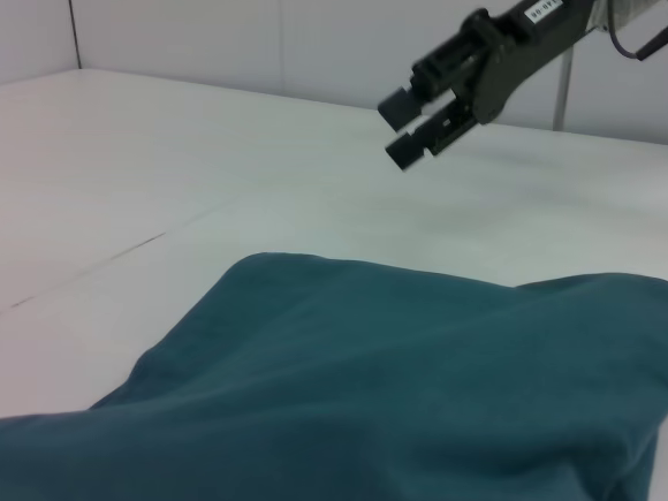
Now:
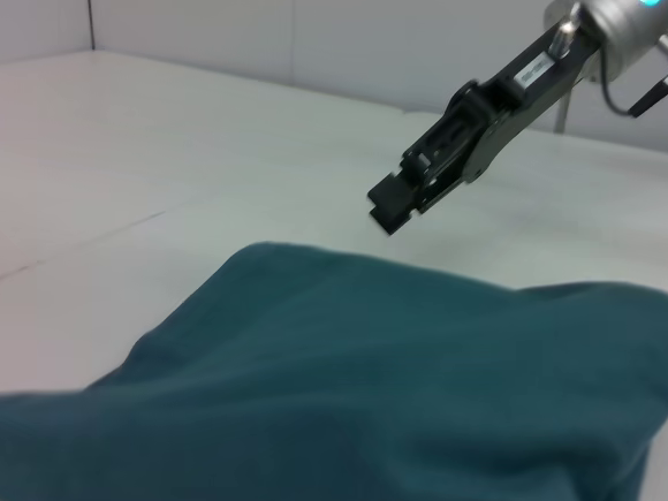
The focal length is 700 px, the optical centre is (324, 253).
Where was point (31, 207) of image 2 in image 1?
[25, 229]
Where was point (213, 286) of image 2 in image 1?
[213, 299]
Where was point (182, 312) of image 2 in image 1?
[182, 328]
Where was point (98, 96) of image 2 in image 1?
[87, 113]
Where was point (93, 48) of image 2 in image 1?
[80, 67]
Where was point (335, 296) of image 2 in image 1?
[337, 304]
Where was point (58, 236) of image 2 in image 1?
[53, 257]
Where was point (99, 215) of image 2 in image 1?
[94, 234]
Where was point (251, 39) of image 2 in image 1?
[238, 50]
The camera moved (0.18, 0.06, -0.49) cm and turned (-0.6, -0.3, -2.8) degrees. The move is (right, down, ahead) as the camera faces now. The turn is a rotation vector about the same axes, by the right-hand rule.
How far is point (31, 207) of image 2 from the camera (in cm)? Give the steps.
In image 1: (25, 229)
Lens distortion: small
Without the rotation = (25, 229) rotated by (0.6, 0.3, 2.8) degrees = (31, 207)
Disparity in x = 31 − 31 = 0 px, too small to triangulate
Estimated depth ≈ 55.7 cm
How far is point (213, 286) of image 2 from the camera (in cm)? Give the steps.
In image 1: (213, 299)
Lens distortion: small
Without the rotation = (213, 299) rotated by (0.6, 0.3, 2.8) degrees = (215, 286)
Disparity in x = 215 − 213 = 2 px, too small to triangulate
Estimated depth ≈ 44.3 cm
